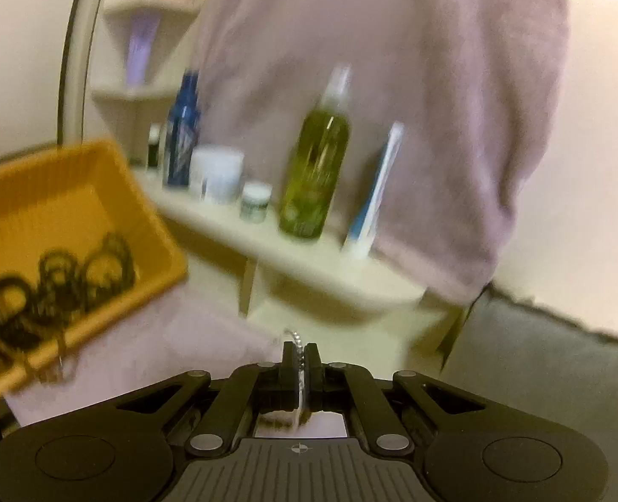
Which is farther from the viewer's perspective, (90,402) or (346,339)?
(346,339)

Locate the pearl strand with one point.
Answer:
[300, 378]

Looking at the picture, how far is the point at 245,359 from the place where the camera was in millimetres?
290

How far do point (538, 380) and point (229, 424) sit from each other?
7.89 inches

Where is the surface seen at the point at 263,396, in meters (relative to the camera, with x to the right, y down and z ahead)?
(-0.013, 0.041, 0.083)

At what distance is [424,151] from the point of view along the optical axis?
0.291 meters

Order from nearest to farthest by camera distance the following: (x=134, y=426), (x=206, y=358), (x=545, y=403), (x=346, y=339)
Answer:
(x=134, y=426), (x=545, y=403), (x=206, y=358), (x=346, y=339)

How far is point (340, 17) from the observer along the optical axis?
0.895 ft

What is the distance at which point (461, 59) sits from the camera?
240mm

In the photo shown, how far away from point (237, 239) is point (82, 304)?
17.8 cm

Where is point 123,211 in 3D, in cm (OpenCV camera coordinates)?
(-22.6, -5.2, 34.3)

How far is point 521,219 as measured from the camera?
0.997 feet

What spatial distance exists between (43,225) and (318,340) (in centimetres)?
35.5

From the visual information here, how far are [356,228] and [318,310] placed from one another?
13.3cm

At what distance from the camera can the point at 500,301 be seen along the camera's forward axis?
0.268 m

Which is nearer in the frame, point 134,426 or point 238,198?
point 134,426

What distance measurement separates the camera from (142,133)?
0.441 m

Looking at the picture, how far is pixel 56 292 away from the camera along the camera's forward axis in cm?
25.1
